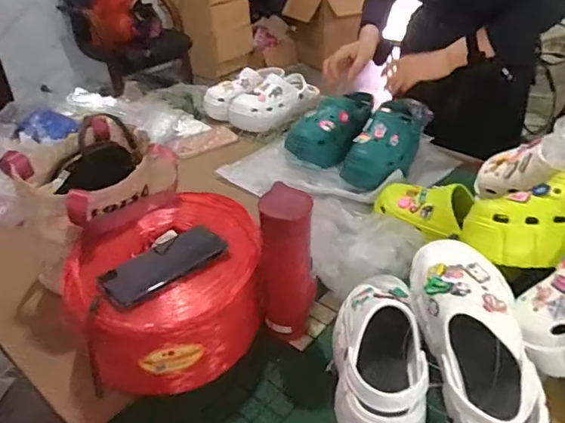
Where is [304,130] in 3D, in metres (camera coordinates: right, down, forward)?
(0.047, -0.170, 1.028)

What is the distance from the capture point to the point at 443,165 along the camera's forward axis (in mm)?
1102

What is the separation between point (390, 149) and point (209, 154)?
43.4 centimetres

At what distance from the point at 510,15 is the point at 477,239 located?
657 millimetres

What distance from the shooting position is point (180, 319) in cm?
57.8

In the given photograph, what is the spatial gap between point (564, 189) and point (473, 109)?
561mm

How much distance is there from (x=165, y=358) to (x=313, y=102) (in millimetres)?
893

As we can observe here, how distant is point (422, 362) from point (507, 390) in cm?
8.7

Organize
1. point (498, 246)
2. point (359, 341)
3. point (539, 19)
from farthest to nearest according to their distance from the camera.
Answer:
point (539, 19)
point (498, 246)
point (359, 341)

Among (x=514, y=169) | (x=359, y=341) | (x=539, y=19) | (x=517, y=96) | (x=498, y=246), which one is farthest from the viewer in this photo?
(x=517, y=96)

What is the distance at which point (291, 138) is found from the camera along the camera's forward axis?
3.377 feet

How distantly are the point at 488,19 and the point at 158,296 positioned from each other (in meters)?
0.99

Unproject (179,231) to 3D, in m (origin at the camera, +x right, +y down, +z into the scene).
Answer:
(-0.148, 0.029, 0.704)

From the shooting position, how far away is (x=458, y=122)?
1.18 metres

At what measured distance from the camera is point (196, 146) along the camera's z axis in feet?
3.87

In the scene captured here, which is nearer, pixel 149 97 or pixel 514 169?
pixel 514 169

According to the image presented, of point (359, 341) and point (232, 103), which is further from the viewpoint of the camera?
point (232, 103)

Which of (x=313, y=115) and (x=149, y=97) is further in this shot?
(x=149, y=97)

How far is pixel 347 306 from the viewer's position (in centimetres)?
65.3

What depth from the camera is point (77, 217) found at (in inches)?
25.11

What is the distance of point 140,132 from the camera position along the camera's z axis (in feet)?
2.60

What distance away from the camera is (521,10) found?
1.04 m

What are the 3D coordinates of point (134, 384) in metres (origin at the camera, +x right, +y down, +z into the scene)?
(-0.177, 0.206, 0.585)
